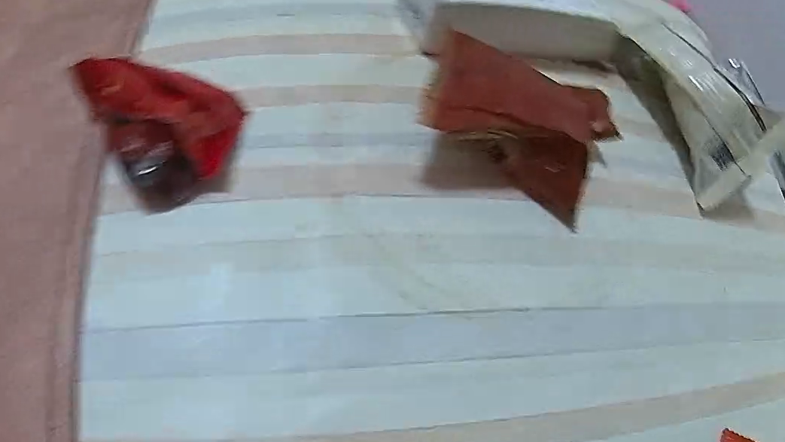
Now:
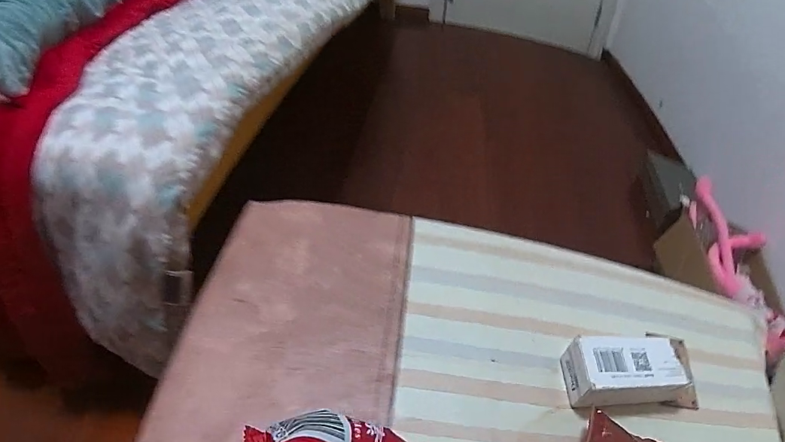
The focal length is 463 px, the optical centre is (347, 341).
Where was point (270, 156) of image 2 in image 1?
out of view
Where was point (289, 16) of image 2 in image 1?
out of view
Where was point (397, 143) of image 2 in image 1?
out of view
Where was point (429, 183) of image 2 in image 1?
out of view
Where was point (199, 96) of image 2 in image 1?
out of view
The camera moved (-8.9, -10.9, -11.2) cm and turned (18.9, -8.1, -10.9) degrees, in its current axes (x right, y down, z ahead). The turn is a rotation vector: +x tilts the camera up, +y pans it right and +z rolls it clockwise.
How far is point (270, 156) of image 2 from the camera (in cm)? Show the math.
Match in image 1: out of view, so can't triangulate
Depth by eye ≈ 117.7 cm
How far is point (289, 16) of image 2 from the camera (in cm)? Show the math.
Match in image 1: out of view, so can't triangulate
Depth by eye ≈ 67.3 cm
